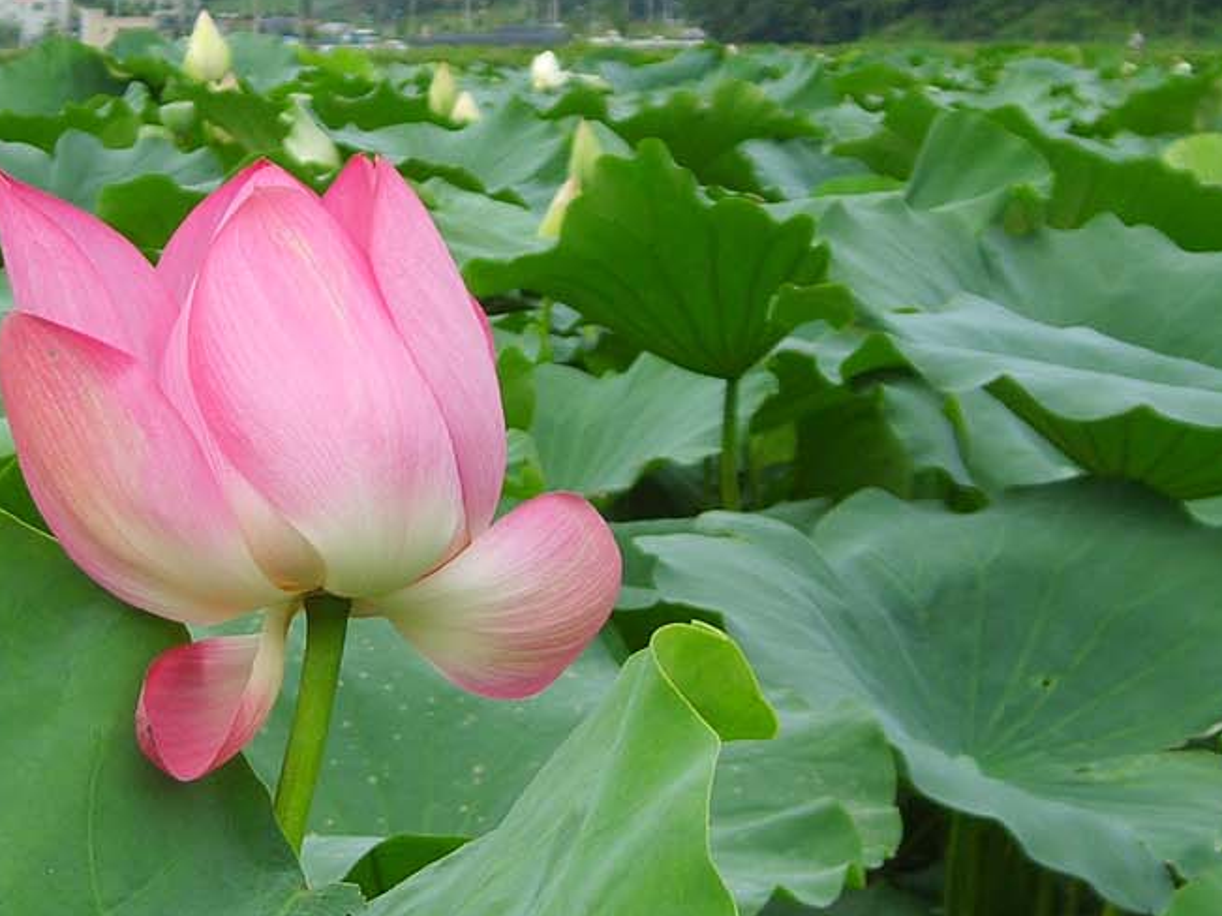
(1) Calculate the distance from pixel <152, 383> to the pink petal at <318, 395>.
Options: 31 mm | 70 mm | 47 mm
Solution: 47 mm
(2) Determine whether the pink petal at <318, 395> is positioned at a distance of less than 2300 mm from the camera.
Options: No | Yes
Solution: Yes
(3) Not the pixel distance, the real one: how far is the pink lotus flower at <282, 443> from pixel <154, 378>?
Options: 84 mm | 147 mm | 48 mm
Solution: 48 mm
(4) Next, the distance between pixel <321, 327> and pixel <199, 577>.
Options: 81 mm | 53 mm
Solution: 81 mm
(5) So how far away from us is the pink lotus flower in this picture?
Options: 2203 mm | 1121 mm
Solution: 1121 mm
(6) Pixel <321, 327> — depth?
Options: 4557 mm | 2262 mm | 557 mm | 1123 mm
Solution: 1123 mm
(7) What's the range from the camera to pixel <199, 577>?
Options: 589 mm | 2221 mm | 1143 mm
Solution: 1143 mm
